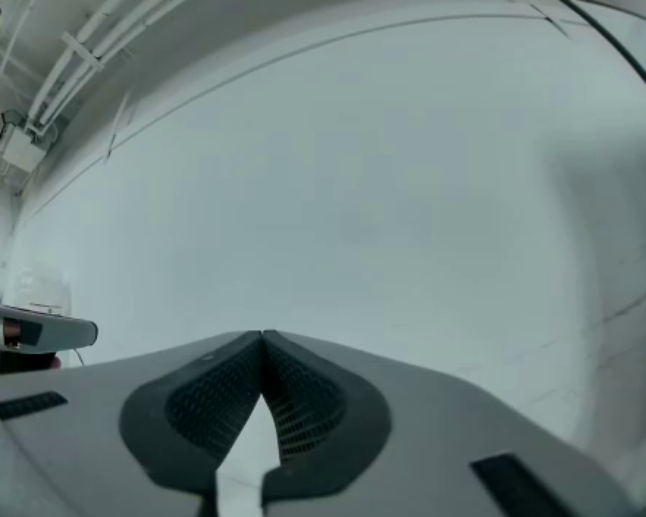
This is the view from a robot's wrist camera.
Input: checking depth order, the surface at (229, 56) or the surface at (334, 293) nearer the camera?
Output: It looks like the surface at (334, 293) is nearer.
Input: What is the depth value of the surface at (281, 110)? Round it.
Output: That's 64 centimeters.
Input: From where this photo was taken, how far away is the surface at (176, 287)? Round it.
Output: 59 centimeters, roughly.
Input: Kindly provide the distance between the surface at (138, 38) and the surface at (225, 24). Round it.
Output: 116 centimeters or so.
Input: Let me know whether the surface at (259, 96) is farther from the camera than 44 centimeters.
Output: Yes.
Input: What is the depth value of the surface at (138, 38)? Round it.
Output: About 101 centimeters from the camera.
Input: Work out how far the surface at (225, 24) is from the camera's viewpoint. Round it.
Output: The depth is 99 centimeters.
